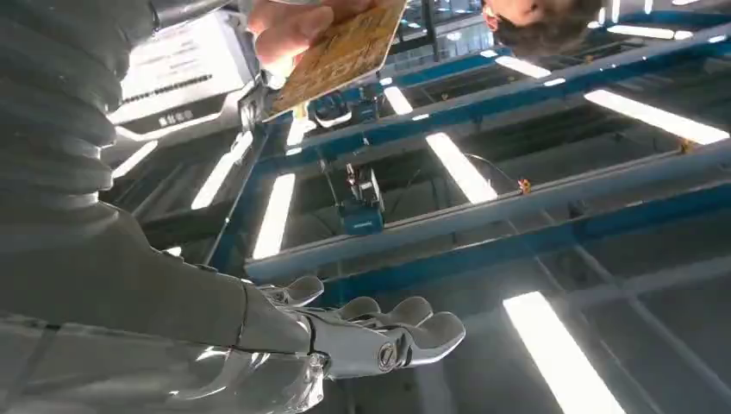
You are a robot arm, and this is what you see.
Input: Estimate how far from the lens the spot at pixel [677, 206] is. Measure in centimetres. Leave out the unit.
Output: 209.2
